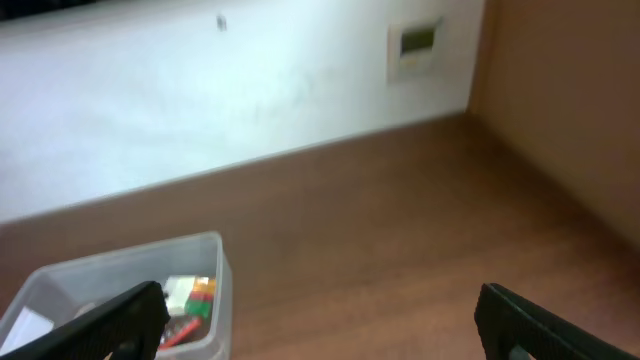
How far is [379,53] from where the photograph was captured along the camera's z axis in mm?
737

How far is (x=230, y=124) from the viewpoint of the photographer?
76.5cm

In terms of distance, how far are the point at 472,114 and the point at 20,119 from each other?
1050 mm

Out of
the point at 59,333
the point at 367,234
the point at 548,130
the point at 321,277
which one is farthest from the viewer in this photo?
the point at 548,130

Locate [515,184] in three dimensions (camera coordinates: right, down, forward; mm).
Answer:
(409, 12, 664)

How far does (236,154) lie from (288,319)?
0.450m

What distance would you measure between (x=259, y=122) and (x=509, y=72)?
585 mm

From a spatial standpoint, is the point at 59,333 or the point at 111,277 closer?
the point at 59,333

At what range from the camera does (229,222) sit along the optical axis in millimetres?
688

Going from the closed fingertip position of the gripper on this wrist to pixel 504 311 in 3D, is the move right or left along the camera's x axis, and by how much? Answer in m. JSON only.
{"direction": "right", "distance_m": 0.047}

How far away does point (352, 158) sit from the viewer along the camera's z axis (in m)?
0.797

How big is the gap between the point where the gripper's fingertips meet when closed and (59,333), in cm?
6.0

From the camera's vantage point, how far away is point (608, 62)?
0.517 metres

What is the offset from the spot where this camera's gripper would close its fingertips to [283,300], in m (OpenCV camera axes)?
(-0.055, 0.166, 0.441)

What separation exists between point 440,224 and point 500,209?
123mm

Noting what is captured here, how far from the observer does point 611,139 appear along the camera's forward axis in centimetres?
53.8

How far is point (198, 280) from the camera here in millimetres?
553

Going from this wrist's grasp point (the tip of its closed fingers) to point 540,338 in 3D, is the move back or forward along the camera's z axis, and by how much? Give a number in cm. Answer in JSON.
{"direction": "back", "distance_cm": 2.7}

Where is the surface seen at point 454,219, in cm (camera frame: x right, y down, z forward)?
(26.1, 7.7, 61.5)

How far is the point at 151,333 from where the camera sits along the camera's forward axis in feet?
0.290

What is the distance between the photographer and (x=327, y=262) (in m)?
0.581

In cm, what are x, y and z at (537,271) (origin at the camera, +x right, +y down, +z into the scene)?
(35.4, 14.9, 51.6)

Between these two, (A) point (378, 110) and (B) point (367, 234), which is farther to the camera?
(A) point (378, 110)

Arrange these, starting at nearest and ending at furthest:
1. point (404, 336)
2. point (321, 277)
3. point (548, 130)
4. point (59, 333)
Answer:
1. point (59, 333)
2. point (404, 336)
3. point (321, 277)
4. point (548, 130)

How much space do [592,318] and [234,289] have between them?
54.3 cm

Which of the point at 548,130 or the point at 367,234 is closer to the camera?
the point at 367,234

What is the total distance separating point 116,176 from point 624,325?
39.03 inches
